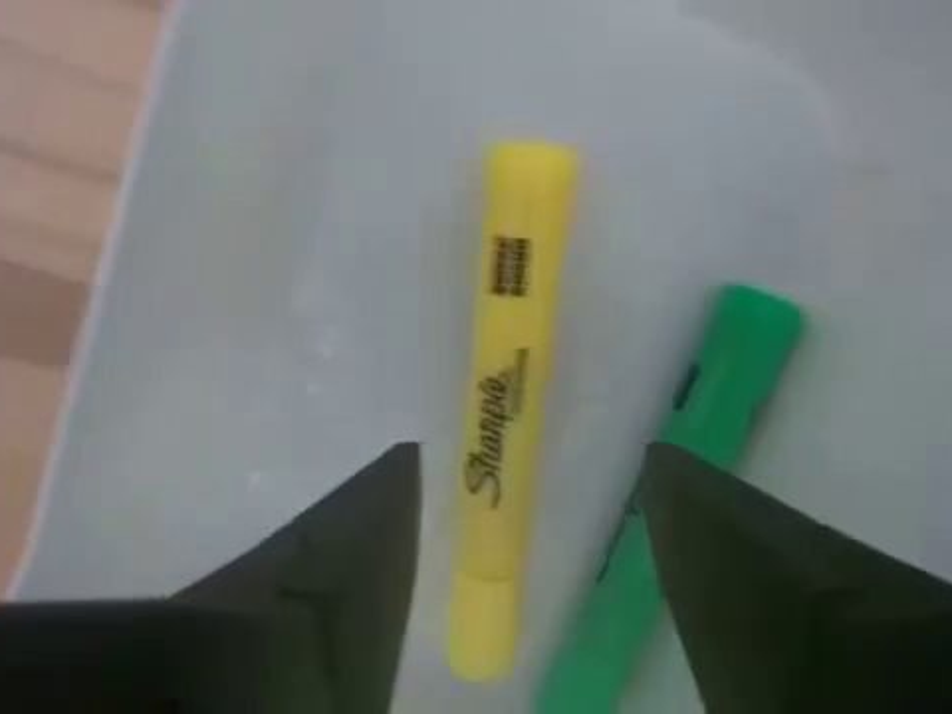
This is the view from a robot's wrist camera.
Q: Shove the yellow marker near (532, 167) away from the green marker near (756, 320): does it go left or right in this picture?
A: left
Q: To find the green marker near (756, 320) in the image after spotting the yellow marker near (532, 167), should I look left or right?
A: right
